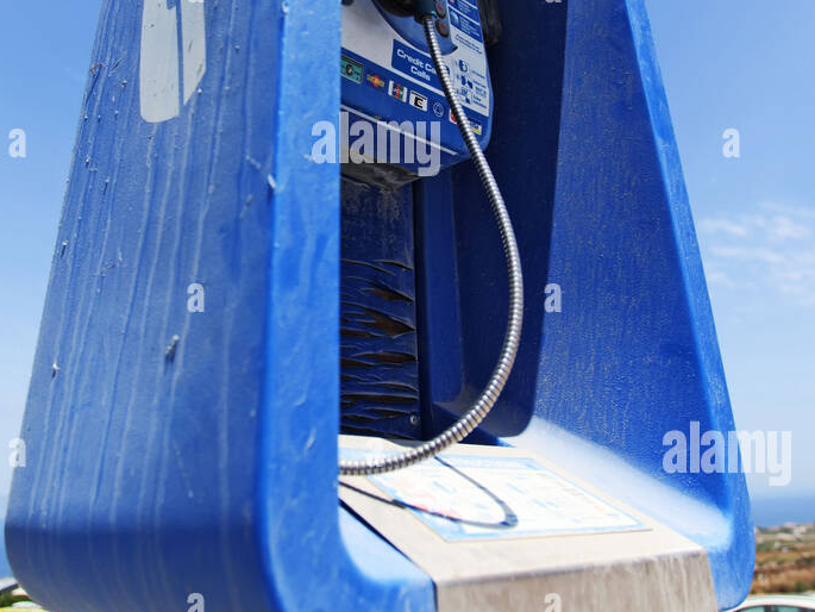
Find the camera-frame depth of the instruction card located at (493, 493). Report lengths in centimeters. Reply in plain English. The instruction card located at (493, 493) appears at a camera distance of 72.7 centimeters.
